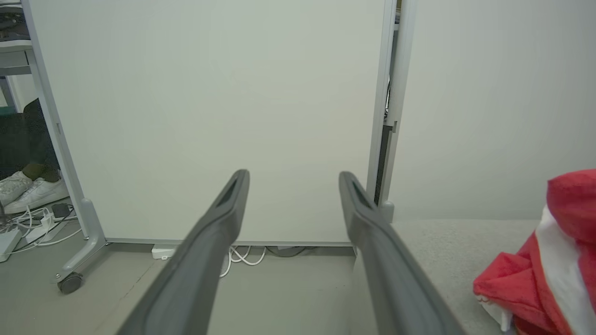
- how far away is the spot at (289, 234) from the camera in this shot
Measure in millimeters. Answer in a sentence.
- The distance from the camera to the spot at (289, 234) comes out to 790 millimeters.
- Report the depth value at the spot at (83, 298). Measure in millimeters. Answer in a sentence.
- The camera sees the spot at (83, 298) at a depth of 666 millimeters.
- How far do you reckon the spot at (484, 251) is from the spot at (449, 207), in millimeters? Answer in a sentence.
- The Euclidean distance from the spot at (484, 251) to the spot at (449, 207) measures 449 millimeters.
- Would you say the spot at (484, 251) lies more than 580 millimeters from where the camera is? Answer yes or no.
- no
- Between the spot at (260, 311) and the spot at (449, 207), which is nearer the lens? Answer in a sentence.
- Weighing the spot at (449, 207) against the spot at (260, 311) for camera distance, the nearer is the spot at (260, 311).
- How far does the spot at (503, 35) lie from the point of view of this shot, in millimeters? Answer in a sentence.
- The range from the camera to the spot at (503, 35) is 555 millimeters.
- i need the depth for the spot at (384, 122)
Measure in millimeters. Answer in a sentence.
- Judging by eye, the spot at (384, 122) is 658 millimeters from the camera.
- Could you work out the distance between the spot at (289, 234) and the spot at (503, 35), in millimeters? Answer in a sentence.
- From the spot at (289, 234) to the spot at (503, 35) it is 836 millimeters.
